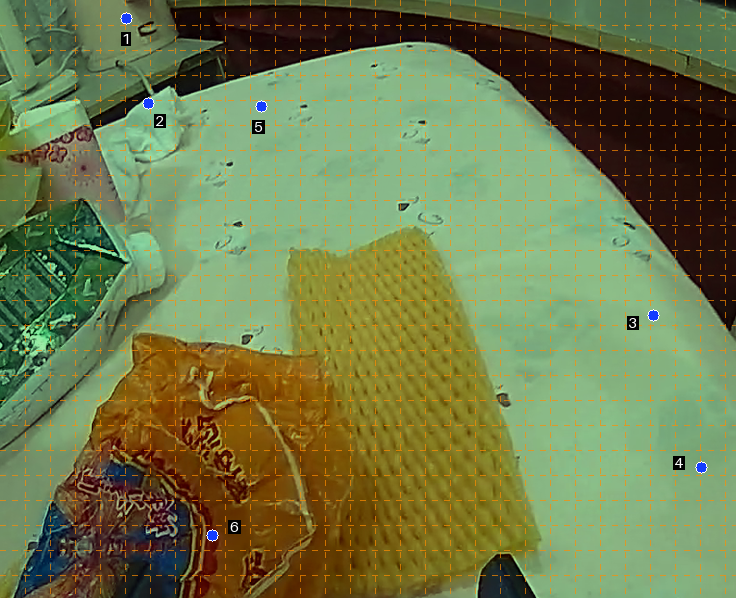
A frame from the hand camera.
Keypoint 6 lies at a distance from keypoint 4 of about 14.3 cm.
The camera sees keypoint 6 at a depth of 12.7 cm.
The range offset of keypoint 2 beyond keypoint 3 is 18.8 cm.
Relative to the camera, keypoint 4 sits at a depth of 15.8 cm.
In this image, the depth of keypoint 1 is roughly 74.6 cm.
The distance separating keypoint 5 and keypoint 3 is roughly 32.0 cm.
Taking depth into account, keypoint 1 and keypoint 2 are 47.8 cm apart.
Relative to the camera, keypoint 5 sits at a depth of 42.5 cm.
